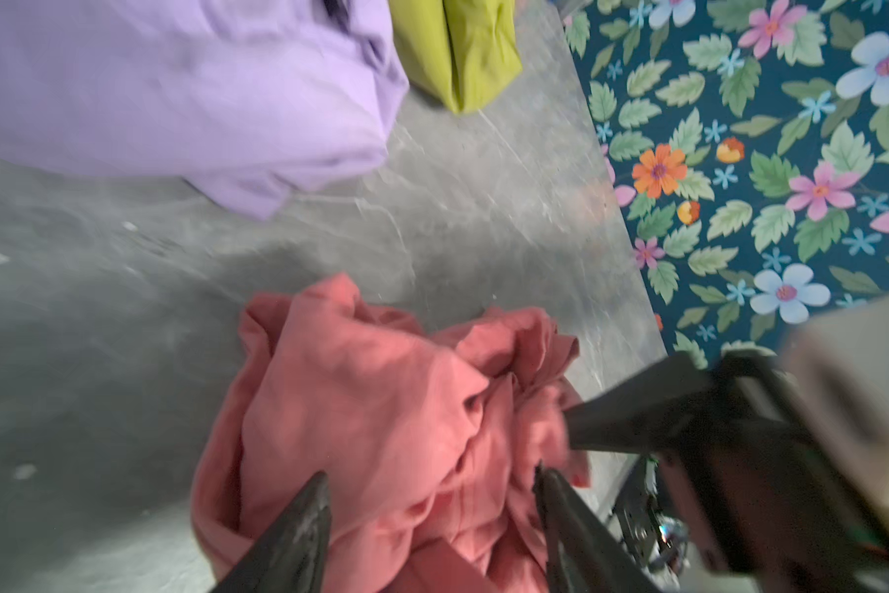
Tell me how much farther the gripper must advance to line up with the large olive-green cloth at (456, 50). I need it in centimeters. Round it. 24
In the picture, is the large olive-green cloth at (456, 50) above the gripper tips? yes
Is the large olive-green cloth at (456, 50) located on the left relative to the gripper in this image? no
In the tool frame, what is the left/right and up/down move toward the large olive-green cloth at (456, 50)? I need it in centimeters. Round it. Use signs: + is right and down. 1, -13
